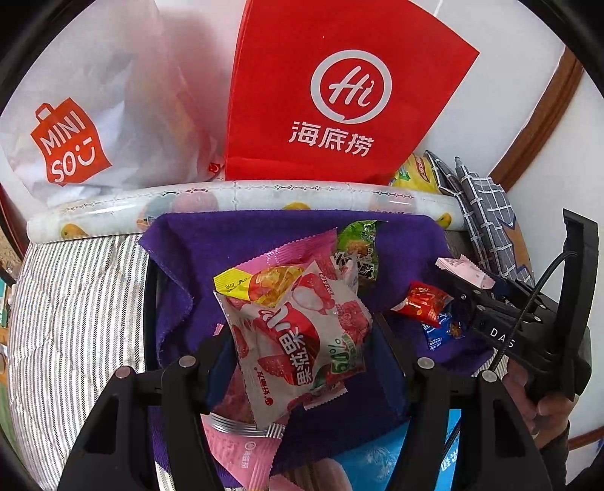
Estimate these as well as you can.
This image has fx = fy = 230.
> Which is closer to the camera if you compare the red-and-white lychee snack pack near [298, 336] and pixel [135, 176]?
The red-and-white lychee snack pack near [298, 336].
> how far is the pink-and-yellow pack near [272, 276] from pixel [366, 80] in real life
0.200 m.
> Pixel [442, 239] — depth?
0.278 m.
> Estimate depth: the purple towel near [234, 234].
0.207 m.
> Would you say the pink-and-yellow pack near [272, 276] lies more than 0.3 m from where the camera is? Reply YES or NO.
NO.
> How far is pixel [185, 283] from where the picture was taken?
0.168 m.
> Which has the larger depth value, pixel [366, 80] or pixel [486, 193]?
Pixel [486, 193].
